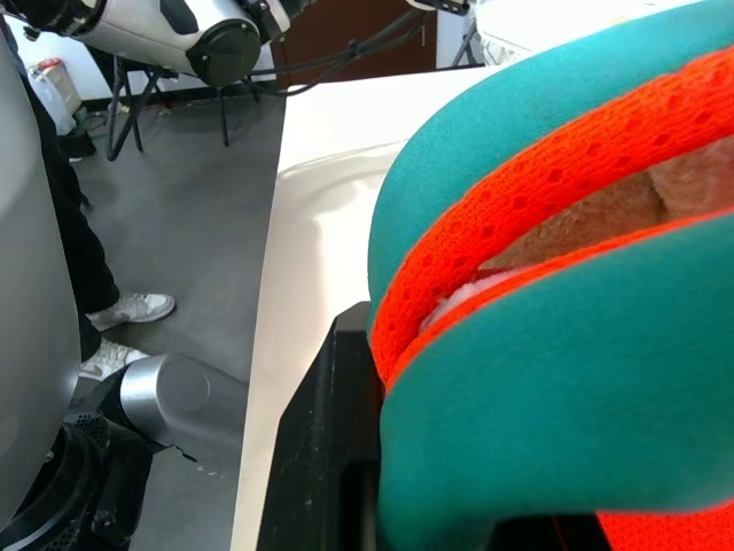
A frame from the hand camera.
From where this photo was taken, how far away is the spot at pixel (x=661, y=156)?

2.2 inches

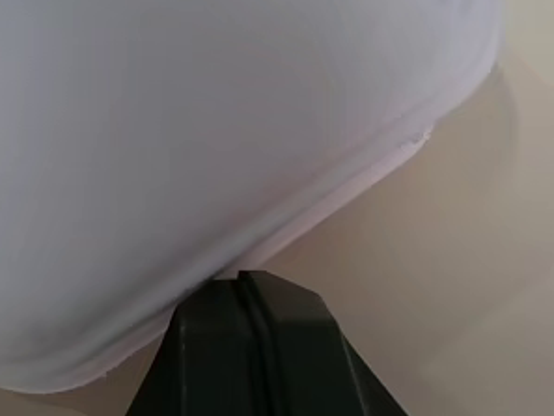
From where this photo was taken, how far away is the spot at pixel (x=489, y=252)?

4.6 inches

